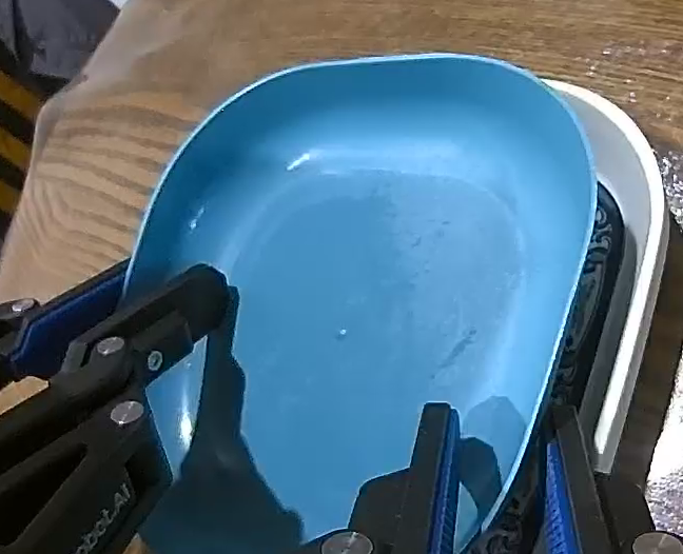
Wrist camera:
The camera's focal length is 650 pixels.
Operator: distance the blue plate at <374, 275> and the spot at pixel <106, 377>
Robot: 6.9 centimeters
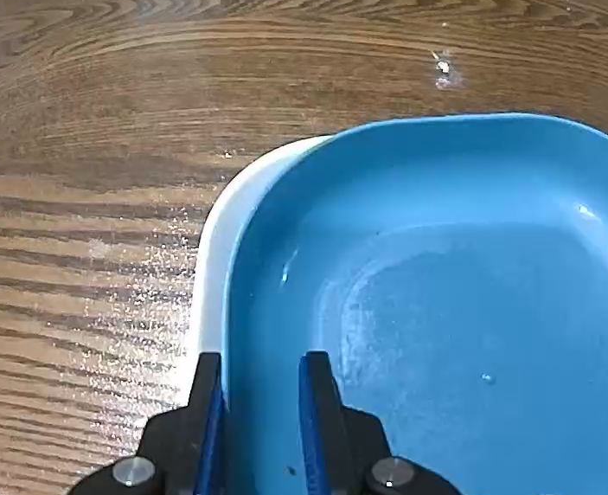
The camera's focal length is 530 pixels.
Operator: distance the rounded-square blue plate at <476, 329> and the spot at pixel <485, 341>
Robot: 0.4 centimeters
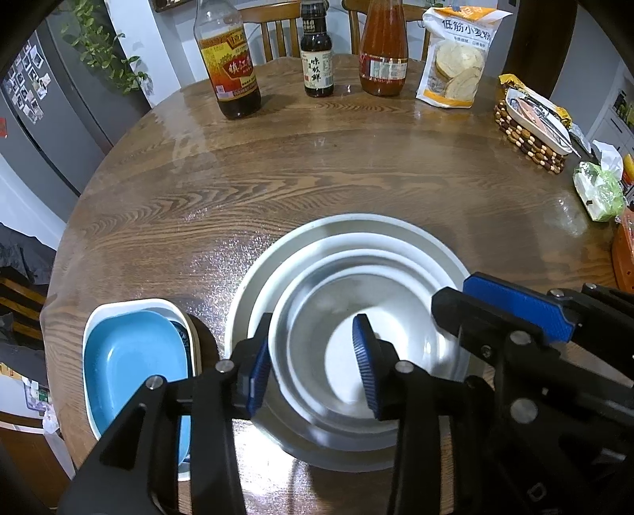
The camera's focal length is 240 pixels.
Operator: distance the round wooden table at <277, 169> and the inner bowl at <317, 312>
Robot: 17.8 centimeters
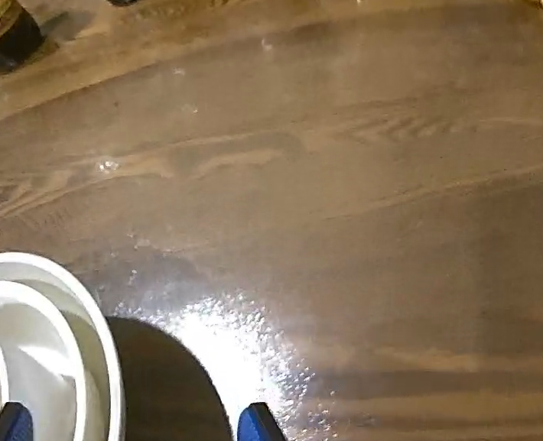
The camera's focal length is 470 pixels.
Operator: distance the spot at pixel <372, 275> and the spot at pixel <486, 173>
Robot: 7.8 centimeters
